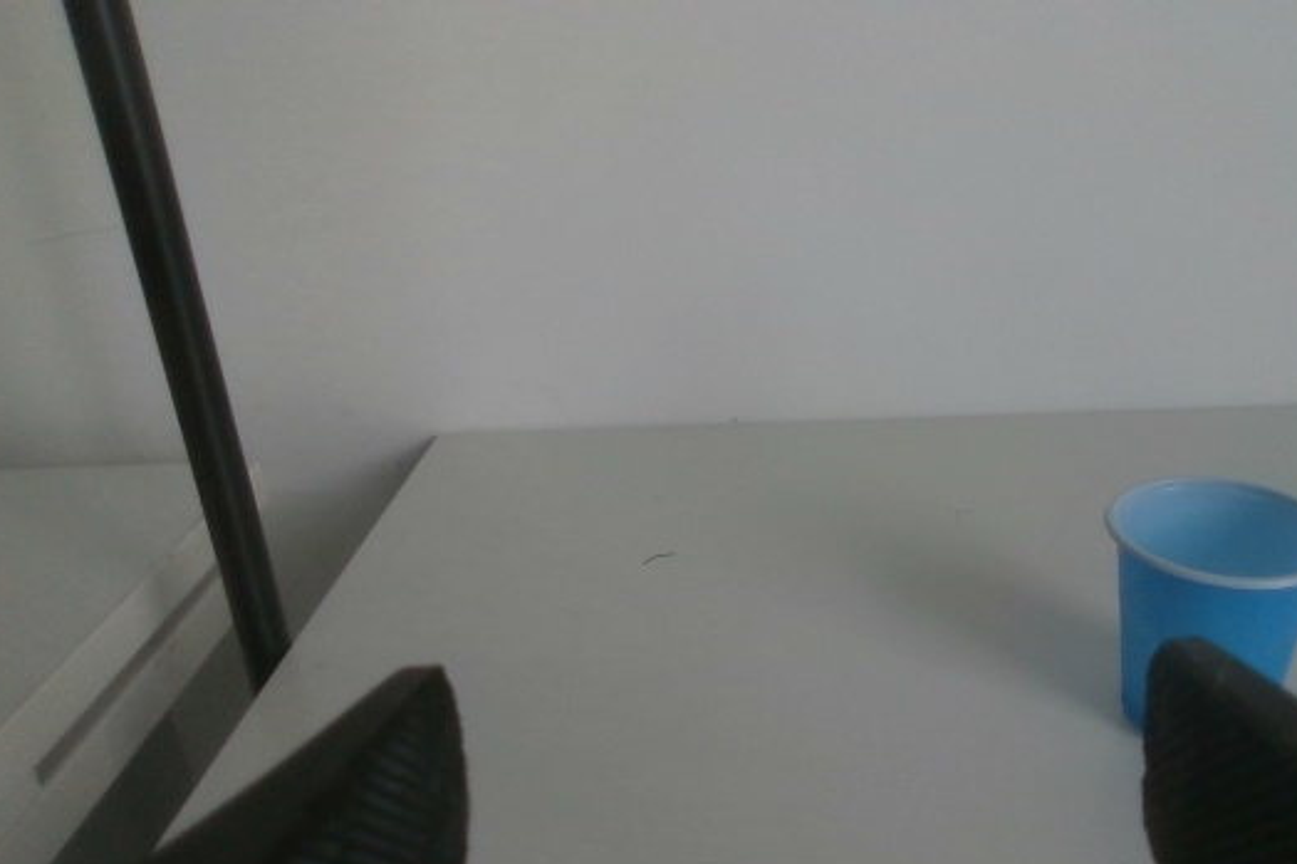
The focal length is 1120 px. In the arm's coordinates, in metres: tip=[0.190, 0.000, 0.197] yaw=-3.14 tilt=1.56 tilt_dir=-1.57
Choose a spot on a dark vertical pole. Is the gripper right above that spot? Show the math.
Dark vertical pole: pixel (181, 350)
Where the gripper would land: below the picture
Gap right in the picture ≈ -0.216 m
Gap up in the picture ≈ 0.287 m
Picture right, in the arm's axes = (cos(yaw), sin(yaw)) = (cos(-3.14), sin(-3.14)) = (-1.000, -0.002)
Picture up, in the arm's axes = (-sin(yaw), cos(yaw)) = (0.002, -1.000)
Move = gap right · picture right + gap up · picture up = -0.216 · (-1.000, -0.002) + 0.287 · (0.002, -1.000) = (0.217, -0.287) m
Goal = tip + move = (0.190, 0.000) + (0.217, -0.287) = (0.407, -0.287) m
Length of the move = √(0.217² + (-0.287)²) = 0.360 m
Lined up (within 0.02 m)? 0.360 ≥ 0.02, so no
